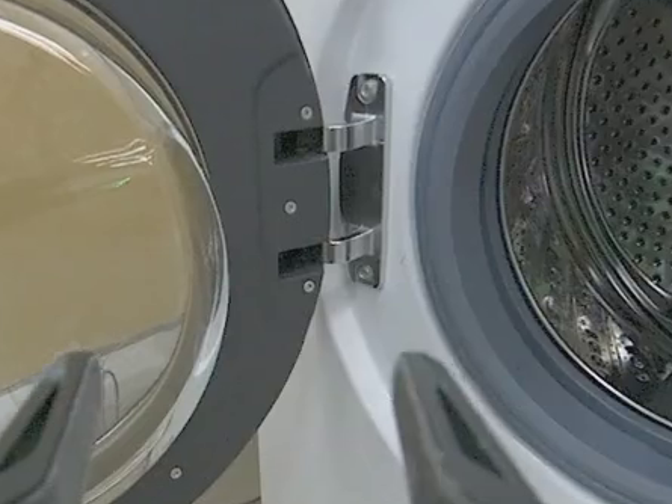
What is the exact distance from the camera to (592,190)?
2.724ft

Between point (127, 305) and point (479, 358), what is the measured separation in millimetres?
232

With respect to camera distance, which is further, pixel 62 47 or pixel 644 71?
pixel 644 71

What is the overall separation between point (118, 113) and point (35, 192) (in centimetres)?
5.5

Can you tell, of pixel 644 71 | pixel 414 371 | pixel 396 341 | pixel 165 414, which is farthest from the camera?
pixel 644 71

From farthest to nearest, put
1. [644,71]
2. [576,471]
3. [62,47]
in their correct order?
[644,71]
[576,471]
[62,47]

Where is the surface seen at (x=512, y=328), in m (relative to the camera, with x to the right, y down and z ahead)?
(0.115, 0.052, 0.510)

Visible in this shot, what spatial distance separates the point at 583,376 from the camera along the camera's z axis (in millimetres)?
519

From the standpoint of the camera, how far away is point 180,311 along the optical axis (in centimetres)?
38.6

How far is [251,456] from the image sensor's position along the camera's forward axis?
1011mm

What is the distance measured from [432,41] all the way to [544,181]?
39.0 cm

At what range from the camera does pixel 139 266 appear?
37.2 centimetres

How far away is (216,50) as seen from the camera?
1.340 ft

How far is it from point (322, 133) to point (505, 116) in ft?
0.358

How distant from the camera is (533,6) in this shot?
410 mm

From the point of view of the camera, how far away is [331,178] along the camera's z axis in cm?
49.1

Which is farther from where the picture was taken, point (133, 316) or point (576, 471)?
point (576, 471)

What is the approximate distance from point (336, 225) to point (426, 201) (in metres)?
0.061

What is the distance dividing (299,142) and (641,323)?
0.480 meters

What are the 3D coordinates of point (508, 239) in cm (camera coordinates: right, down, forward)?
(11.4, -0.7, 52.6)

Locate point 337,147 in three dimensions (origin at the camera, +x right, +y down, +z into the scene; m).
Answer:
(-0.001, -0.064, 0.473)

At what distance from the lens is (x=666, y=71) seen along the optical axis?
0.761 m
